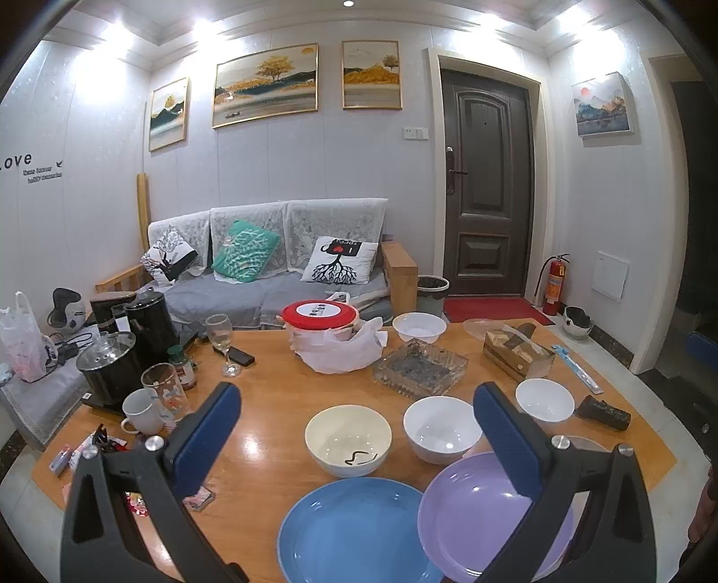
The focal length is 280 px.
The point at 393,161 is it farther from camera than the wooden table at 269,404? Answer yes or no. Yes.
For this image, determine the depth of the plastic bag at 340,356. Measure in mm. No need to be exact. 544 millimetres from the camera.
